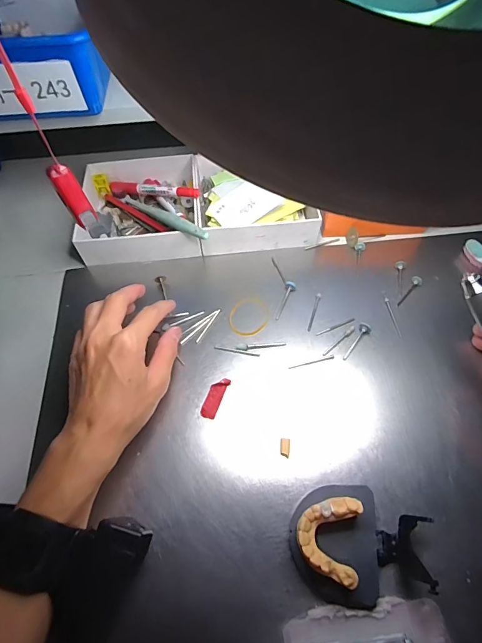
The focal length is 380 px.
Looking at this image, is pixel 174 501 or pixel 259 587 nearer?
pixel 259 587

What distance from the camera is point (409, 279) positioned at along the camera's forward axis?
0.39 m

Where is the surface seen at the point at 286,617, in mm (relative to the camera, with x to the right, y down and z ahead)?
(31, 201, 256)

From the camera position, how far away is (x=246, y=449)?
31.1 centimetres

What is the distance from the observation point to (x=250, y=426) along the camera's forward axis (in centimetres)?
31.9

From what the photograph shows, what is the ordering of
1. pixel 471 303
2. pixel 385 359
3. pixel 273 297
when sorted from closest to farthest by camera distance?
pixel 471 303 → pixel 385 359 → pixel 273 297

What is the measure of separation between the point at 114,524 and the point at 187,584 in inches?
2.80

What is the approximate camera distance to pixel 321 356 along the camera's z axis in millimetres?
353

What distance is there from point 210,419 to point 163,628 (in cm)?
14.6

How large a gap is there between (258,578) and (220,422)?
115 mm

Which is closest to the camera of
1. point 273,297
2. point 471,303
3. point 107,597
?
point 107,597

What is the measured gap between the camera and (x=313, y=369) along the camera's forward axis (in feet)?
1.13

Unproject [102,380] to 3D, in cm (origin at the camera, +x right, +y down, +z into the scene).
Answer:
(-10.2, 4.4, 27.8)

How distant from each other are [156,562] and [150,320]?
0.18m

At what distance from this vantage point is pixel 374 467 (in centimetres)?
30.1

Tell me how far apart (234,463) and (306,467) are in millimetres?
58

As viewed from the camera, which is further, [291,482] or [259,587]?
[291,482]

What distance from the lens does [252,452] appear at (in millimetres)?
309

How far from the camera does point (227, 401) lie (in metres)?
0.33

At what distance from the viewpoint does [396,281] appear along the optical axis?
1.291ft

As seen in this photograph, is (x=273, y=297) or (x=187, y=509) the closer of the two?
(x=187, y=509)

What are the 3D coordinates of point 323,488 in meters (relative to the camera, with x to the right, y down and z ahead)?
(0.063, 0.128, 0.289)

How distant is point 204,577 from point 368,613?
11.3 cm
